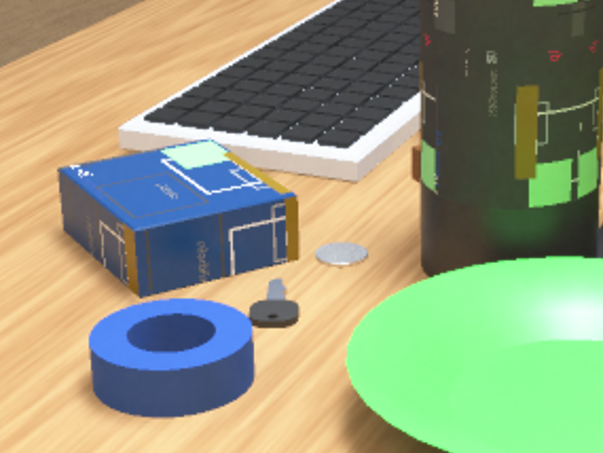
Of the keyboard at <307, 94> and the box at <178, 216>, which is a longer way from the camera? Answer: the keyboard
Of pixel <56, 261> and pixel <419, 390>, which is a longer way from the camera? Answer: pixel <56, 261>
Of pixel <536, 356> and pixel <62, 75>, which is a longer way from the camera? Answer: pixel <62, 75>
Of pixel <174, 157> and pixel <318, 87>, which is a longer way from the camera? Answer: pixel <318, 87>
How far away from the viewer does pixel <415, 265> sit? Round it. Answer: about 0.70m
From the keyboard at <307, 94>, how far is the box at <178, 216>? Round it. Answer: about 0.21m
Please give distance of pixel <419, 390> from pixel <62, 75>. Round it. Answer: about 0.45m
